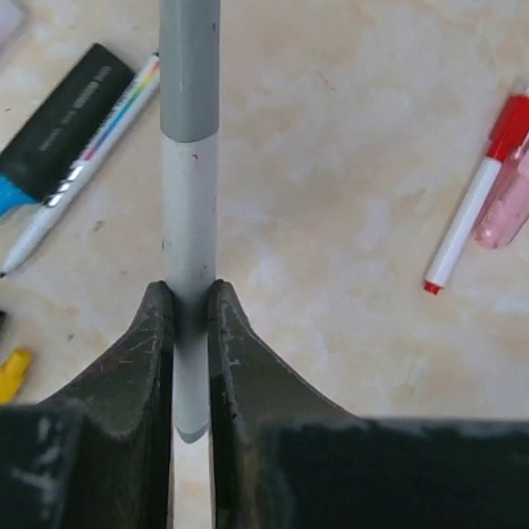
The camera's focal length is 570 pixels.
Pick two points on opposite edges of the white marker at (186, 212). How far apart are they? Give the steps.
True size ≈ 1.1 cm
Endpoints: (164, 212), (214, 212)
Size in the image = 214 - 164 = 50 px
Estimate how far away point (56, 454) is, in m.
0.03
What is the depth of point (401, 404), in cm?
29.5
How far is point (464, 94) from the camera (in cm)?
28.2
